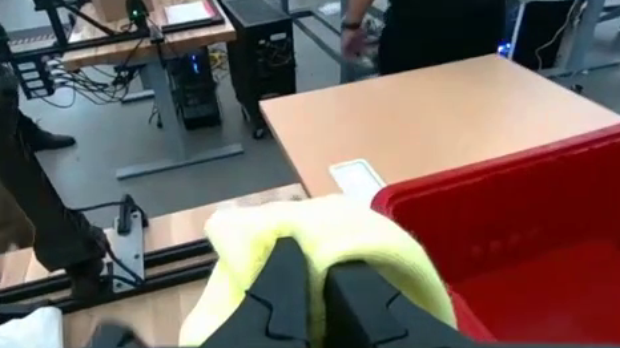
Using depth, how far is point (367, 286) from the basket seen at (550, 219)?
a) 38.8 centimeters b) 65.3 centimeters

b

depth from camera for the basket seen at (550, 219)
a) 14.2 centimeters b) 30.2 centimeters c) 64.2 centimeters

c

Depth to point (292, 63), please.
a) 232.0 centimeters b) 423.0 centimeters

a

